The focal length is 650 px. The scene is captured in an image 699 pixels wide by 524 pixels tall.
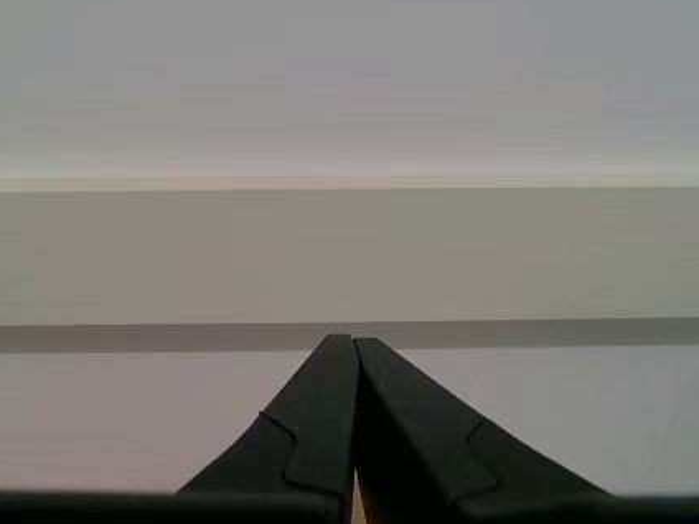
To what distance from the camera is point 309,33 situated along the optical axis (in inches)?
16.18

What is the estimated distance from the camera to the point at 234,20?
40.4 centimetres

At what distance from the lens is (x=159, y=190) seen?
0.433 metres

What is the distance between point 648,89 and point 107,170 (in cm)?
36.7

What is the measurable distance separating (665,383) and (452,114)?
262mm

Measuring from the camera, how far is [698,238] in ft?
1.550

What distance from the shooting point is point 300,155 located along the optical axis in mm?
443

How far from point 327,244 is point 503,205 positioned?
123mm

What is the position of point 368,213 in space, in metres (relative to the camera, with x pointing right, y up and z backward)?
(0.012, 0.033, -0.449)

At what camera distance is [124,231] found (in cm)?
44.2

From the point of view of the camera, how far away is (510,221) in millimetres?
458

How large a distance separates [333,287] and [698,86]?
0.275 meters

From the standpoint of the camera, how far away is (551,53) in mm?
428

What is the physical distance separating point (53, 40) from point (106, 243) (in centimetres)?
13.9

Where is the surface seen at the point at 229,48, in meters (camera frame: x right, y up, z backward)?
(-0.077, 0.138, -0.411)

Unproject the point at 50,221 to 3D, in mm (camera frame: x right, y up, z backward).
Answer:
(-209, 28, -436)

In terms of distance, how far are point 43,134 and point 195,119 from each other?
106mm

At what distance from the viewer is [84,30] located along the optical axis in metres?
0.400
